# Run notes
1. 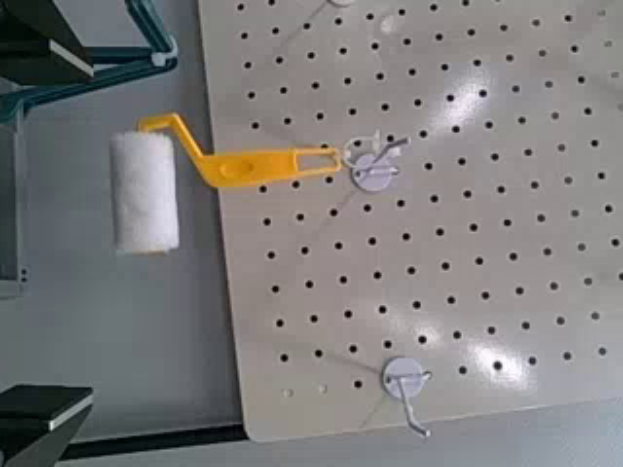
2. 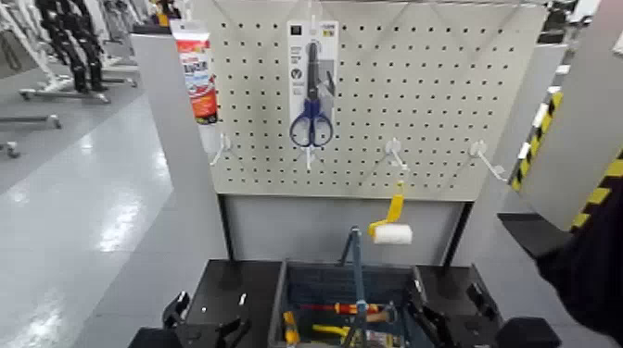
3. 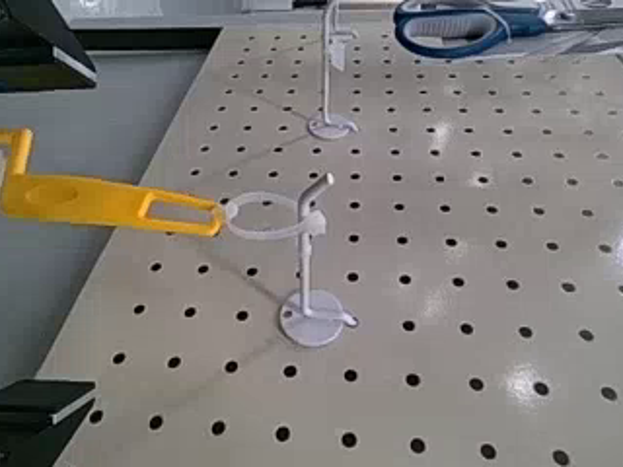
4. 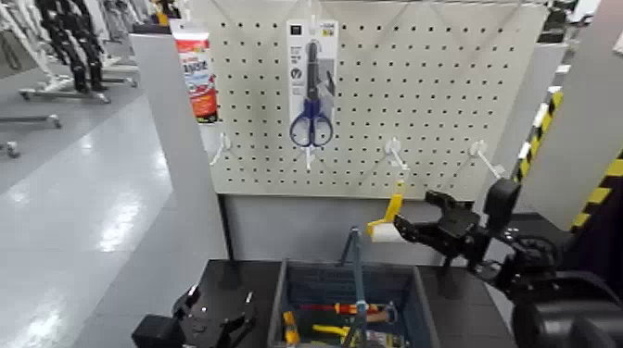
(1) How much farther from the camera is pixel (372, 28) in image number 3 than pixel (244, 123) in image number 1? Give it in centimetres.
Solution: 9.2 cm
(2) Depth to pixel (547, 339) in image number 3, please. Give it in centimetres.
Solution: 20.9 cm
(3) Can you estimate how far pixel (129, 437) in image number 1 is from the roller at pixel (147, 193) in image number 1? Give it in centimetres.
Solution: 23.7 cm
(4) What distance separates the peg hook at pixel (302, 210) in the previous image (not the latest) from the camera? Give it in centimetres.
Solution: 15.3 cm
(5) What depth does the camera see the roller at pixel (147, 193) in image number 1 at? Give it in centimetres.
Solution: 27.3 cm
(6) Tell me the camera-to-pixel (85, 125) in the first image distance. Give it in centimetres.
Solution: 40.6 cm
